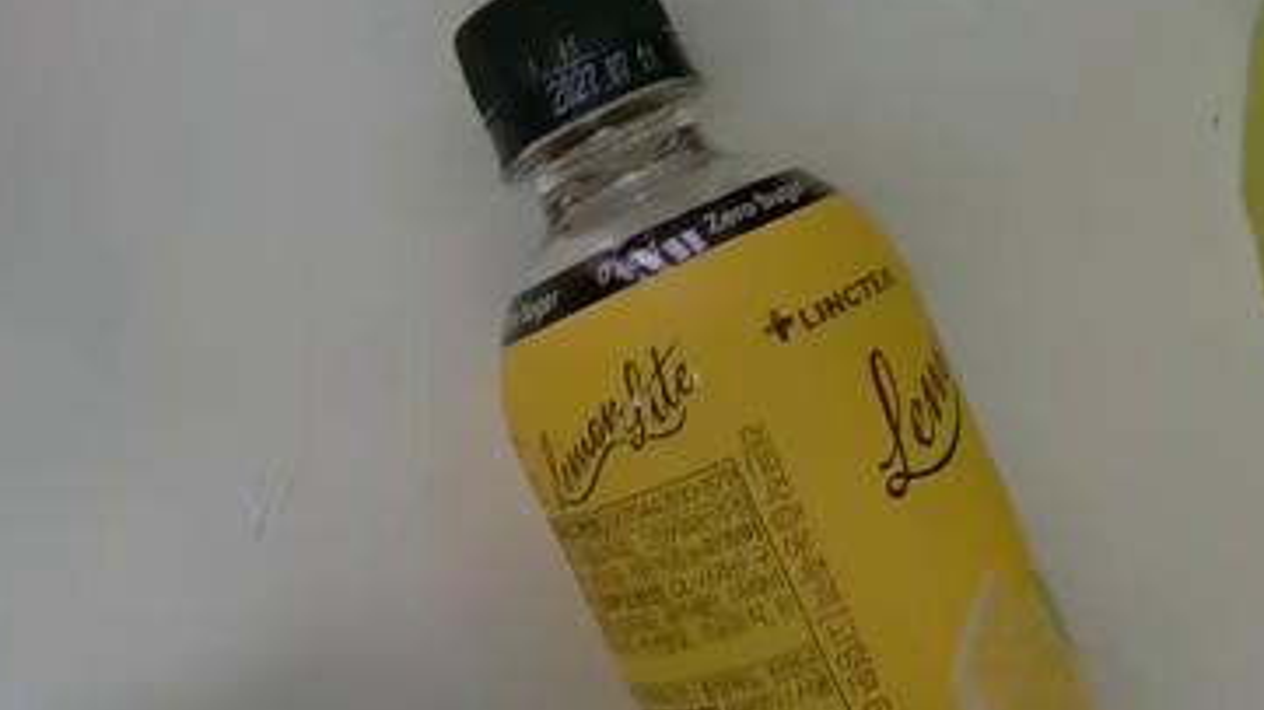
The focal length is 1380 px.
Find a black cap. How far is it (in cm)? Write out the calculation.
Location: (568, 43)
Edges: (473, 96), (660, 2)
Apparent size = sqrt((660 - 473)^2 + (96 - 2)^2) = 209 px
Real size: about 2.9 cm
Distance = focal length * real size / apparent size = 1380 * 2.9 / 209 = 19.1 cm
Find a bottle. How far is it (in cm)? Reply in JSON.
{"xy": [751, 445], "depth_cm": 17.3}
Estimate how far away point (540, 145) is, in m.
0.190
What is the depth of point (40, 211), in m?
0.208
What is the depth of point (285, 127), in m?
0.219
